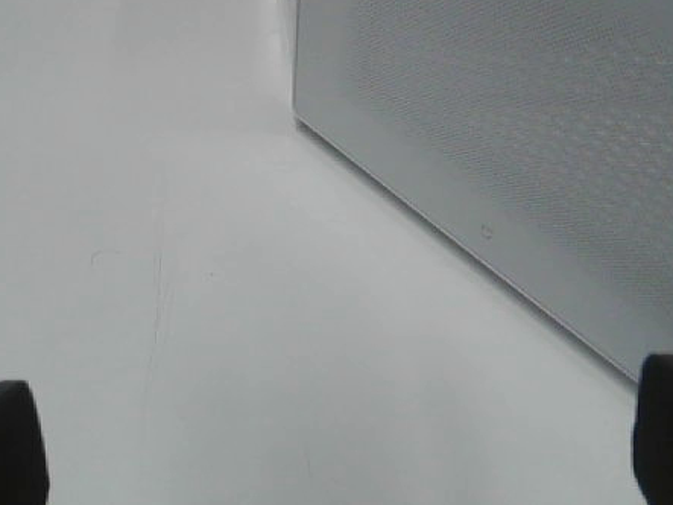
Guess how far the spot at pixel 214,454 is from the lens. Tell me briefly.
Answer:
Its depth is about 39.6 centimeters.
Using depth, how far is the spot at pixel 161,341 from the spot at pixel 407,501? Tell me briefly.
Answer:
~16.5 centimeters
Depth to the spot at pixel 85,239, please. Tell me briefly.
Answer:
That's 48.0 centimeters.
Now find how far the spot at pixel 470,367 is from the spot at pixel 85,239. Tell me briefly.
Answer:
The distance is about 25.3 centimeters.
